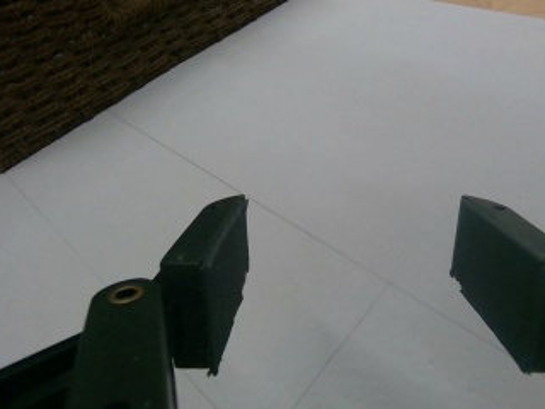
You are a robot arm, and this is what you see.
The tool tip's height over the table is 8 cm.
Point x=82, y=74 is 3 cm above the table.
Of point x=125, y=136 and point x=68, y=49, point x=68, y=49 is higher.
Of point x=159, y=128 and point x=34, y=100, point x=34, y=100 is higher.
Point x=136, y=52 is 3 cm above the table.
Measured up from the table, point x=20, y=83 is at 5 cm.
